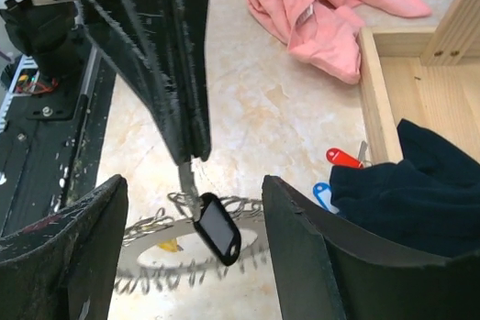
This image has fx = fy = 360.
Should a planner that only sees the left half of the picture be able to grasp the red tag located at (338, 158)? Format: JSON
Answer: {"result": "no"}
Suppose a coordinate system puts the black tag located at (217, 229) at a lower x than the red tag located at (338, 158). Toward which image side, left or right, does x increase? Format: JSON
Answer: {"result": "right"}
